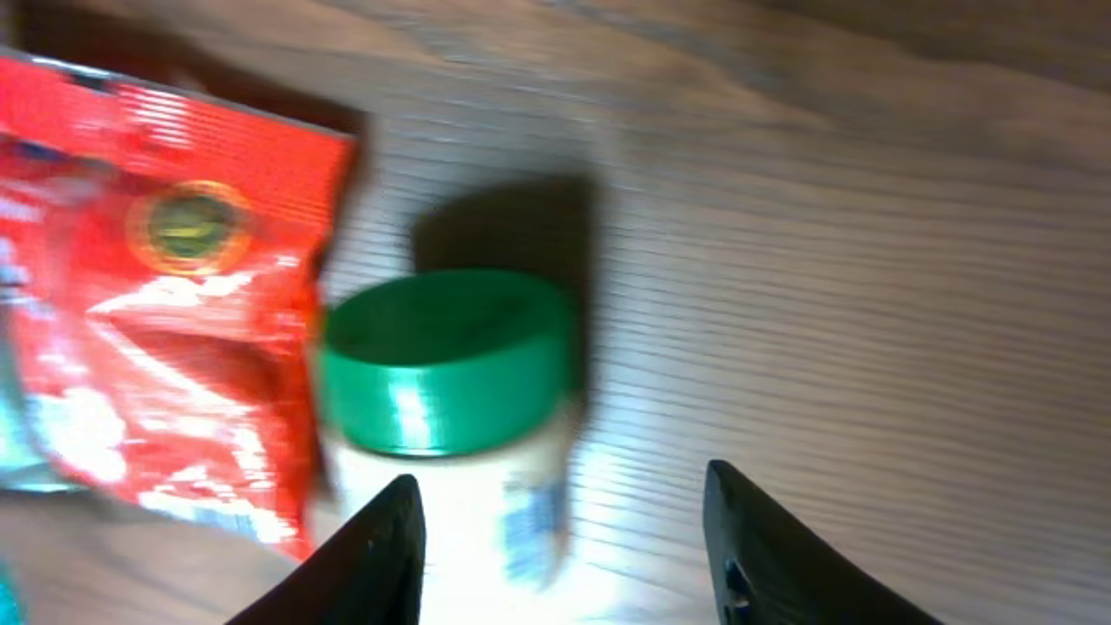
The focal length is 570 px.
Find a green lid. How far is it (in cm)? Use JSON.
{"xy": [445, 355], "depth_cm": 12.8}
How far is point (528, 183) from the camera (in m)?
0.166
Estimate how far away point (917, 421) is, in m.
0.179
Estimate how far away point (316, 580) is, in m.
0.061
